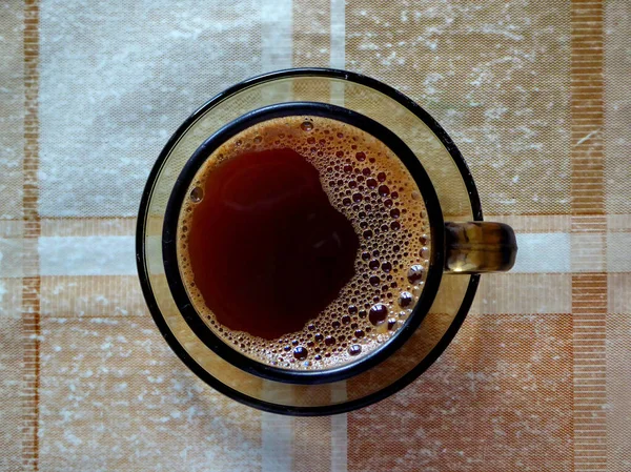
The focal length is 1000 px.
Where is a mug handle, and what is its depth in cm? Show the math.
Pixel: (479, 247)
Endpoints: (445, 247), (516, 247)
Apparent size = 516 - 445 = 71 px
True size ~ 2.3 cm
Depth = focal length * true size / apparent size = 1000 * 2.3 / 71 = 32.4 cm
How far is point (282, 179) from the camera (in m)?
0.349
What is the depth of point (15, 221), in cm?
38.2
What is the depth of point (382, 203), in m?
0.349
